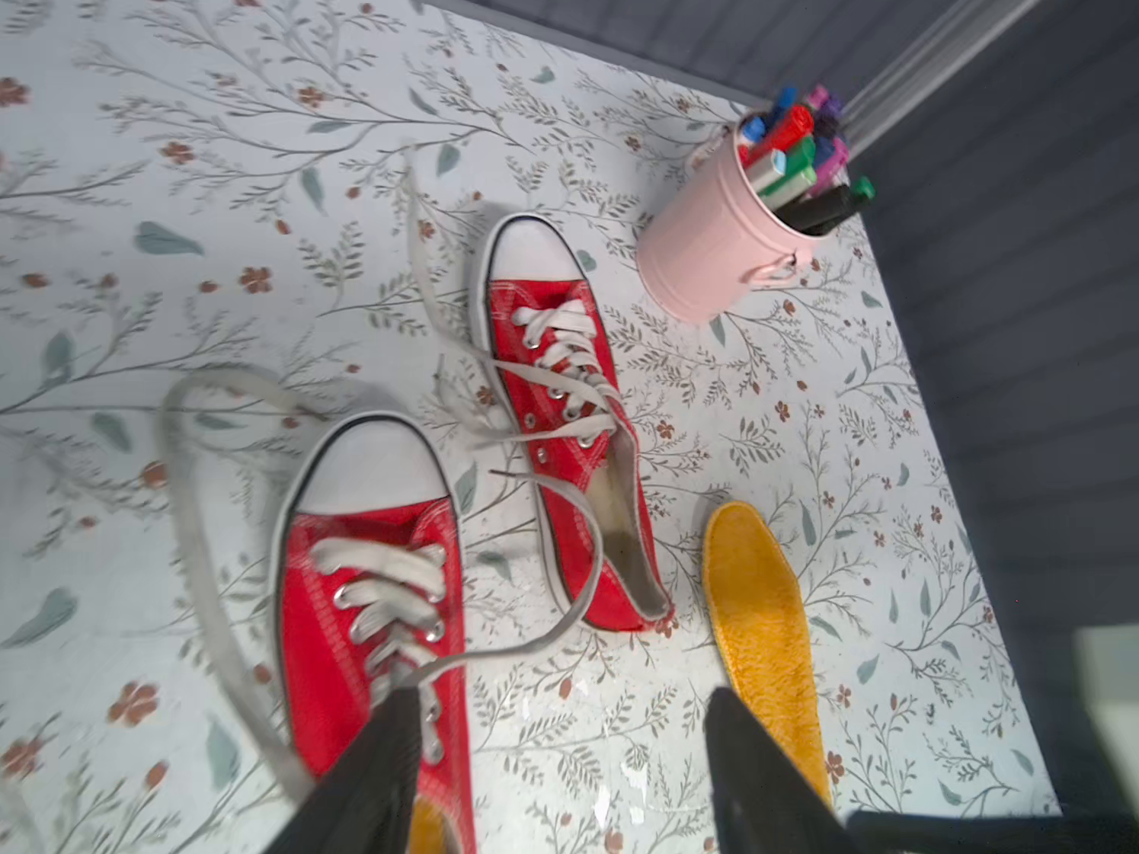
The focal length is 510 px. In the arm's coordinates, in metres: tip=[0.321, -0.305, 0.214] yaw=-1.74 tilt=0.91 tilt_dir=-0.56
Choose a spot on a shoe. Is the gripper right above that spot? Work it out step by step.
Shoe: at (368, 545)
Where the gripper would land: (404, 664)
Error right in the picture ≈ -0.020 m
Error up in the picture ≈ 0.045 m
Picture right, in the arm's axes = (cos(yaw), sin(yaw)) = (cos(-1.74), sin(-1.74)) = (-0.168, -0.986)
Picture up, in the arm's axes = (-sin(yaw), cos(yaw)) = (0.986, -0.168)
Move = error right · picture right + error up · picture up = -0.020 · (-0.168, -0.986) + 0.045 · (0.986, -0.168) = (0.048, 0.012) m
Goal = tip + move = (0.321, -0.305) + (0.048, 0.012) = (0.369, -0.293) m
Length of the move = √(0.048² + 0.012²) = 0.049 m
Lined up (within 0.02 m)? 0.049 ≥ 0.02, so no
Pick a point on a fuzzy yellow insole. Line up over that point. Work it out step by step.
Fuzzy yellow insole: at (753, 596)
Where the gripper would land: (404, 664)
Error right in the picture ≈ 0.241 m
Error up in the picture ≈ 0.032 m
Picture right, in the arm's axes = (cos(yaw), sin(yaw)) = (cos(-1.74), sin(-1.74)) = (-0.168, -0.986)
Picture up, in the arm's axes = (-sin(yaw), cos(yaw)) = (0.986, -0.168)
Move = error right · picture right + error up · picture up = 0.241 · (-0.168, -0.986) + 0.032 · (0.986, -0.168) = (-0.009, -0.243) m
Goal = tip + move = (0.321, -0.305) + (-0.009, -0.243) = (0.312, -0.548) m
Length of the move = √((-0.009)² + (-0.243)²) = 0.243 m
Lined up already (within 0.02 m)? 0.243 ≥ 0.02, so no
